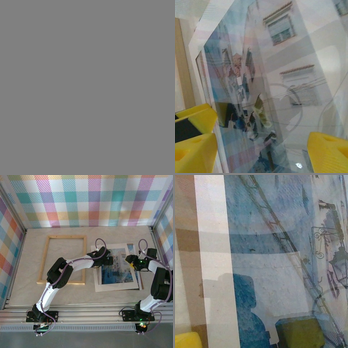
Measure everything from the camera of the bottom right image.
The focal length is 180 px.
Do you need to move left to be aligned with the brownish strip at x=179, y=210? yep
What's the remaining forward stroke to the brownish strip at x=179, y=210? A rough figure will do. 0.03 meters
